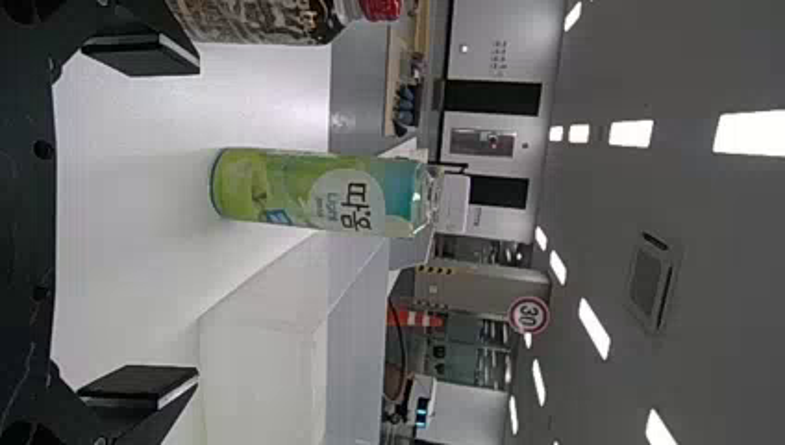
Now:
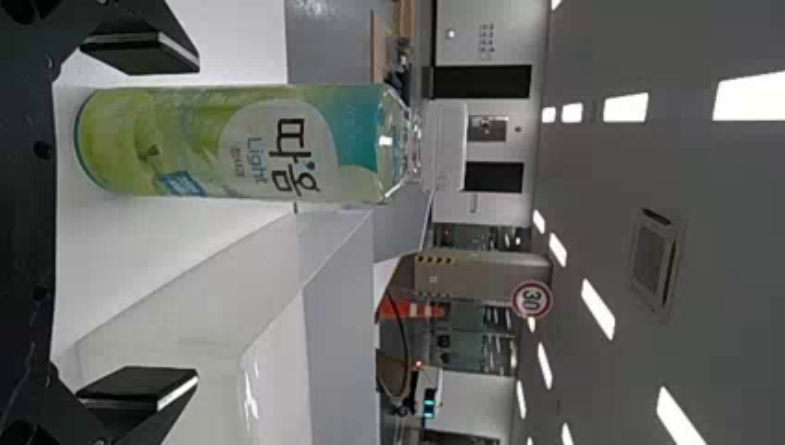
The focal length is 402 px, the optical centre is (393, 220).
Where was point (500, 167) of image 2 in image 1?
[506, 182]
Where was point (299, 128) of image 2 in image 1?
[362, 189]
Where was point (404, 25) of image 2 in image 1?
[419, 40]
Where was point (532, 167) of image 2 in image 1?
[537, 184]
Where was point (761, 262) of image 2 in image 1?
[752, 292]
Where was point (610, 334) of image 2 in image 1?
[604, 354]
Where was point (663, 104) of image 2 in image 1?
[667, 133]
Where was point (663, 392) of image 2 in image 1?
[653, 416]
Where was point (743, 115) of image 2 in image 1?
[743, 149]
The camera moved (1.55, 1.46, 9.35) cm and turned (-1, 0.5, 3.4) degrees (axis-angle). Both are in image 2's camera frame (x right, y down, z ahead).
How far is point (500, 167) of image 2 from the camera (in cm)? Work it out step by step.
In image 1: (506, 182)
Lens distortion: small
With the camera's turn undone = (506, 182) rotated by (1, -0.5, -3.4) degrees = (500, 168)
Parallax in y = 168 - 167 = 1 px, too small to triangulate
Depth: about 680.1 cm
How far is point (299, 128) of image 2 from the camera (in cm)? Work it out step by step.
In image 1: (362, 189)
Lens distortion: small
With the camera's turn undone = (362, 189) rotated by (1, -0.5, -3.4) degrees = (356, 184)
Parallax in x = 356 - 299 = 57 px
Pixels from centre = 356 - 393 = -37 px
Depth = (focal length * move right - pixels from centre * move ahead) / parallax = (402 * 1.55 - (-37) * 9.35) / 57 = (623.1 - (-345.95)) / 57 = 969.05 / 57 = 17.0 cm
